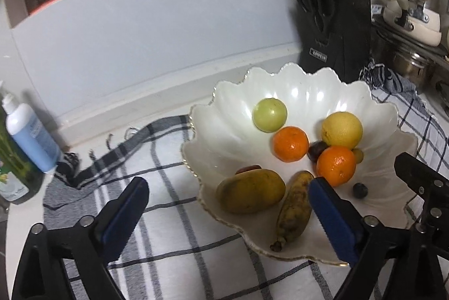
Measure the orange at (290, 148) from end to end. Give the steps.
True span ≈ 4.3 cm
Edges: (287, 126), (293, 161)
Span in the image = sqrt((293 - 287)^2 + (161 - 126)^2) = 36 px
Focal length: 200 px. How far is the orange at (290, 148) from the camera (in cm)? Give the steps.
Distance = focal length * true span / span in the image = 200 * 4.3 / 36 = 23.9 cm
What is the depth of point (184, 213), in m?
0.22
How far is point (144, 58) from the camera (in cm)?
30.1
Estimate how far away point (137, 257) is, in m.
0.17
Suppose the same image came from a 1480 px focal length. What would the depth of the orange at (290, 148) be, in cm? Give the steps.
Distance = focal length * true span / span in the image = 1480 * 4.3 / 36 = 176.8 cm
